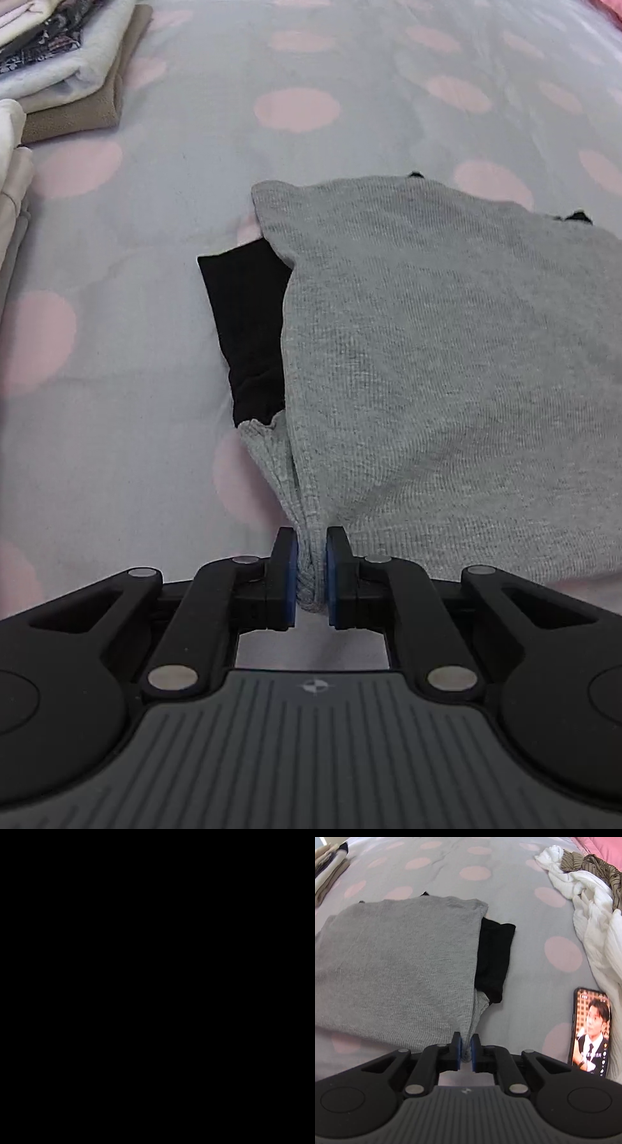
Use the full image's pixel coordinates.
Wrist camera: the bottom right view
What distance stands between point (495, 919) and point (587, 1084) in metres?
0.290

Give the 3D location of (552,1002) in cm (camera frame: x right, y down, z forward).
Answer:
(12.1, 1.7, 23.6)

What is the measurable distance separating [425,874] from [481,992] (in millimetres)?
340

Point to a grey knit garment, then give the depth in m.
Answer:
[387,964], 0.246 m

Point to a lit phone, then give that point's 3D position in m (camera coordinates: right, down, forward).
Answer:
(590, 1030), at (0.180, 0.057, 0.210)

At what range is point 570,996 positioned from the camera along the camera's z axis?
0.238m

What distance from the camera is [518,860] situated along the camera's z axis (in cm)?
38.1

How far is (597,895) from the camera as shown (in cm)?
23.2

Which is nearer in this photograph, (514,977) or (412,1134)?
(412,1134)

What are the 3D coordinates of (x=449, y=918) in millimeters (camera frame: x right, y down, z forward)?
(-31, -122, 282)

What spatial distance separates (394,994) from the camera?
22.7 centimetres

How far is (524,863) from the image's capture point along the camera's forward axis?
1.234 feet

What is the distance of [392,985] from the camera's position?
232mm

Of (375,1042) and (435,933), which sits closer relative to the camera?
(375,1042)

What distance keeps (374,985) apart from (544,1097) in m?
0.249

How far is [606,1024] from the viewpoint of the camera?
8.21 inches

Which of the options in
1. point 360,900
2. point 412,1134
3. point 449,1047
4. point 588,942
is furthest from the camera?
point 360,900

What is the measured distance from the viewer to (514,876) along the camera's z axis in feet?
1.141

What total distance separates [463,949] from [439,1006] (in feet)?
0.297
